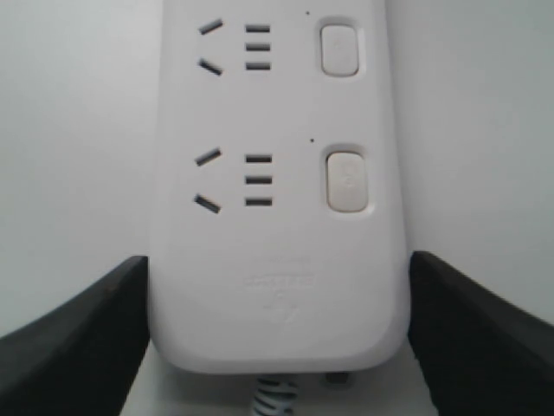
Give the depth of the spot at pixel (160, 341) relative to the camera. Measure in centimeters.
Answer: 10.4 centimeters.
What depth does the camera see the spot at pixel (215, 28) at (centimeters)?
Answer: 12.4 centimeters.
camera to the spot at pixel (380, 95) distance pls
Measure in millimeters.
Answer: 121 millimeters.
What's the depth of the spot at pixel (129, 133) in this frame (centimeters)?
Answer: 14.8 centimeters.
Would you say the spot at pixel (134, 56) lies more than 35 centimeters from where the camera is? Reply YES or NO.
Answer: NO.
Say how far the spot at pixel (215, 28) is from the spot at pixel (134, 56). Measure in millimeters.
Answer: 46 millimeters.
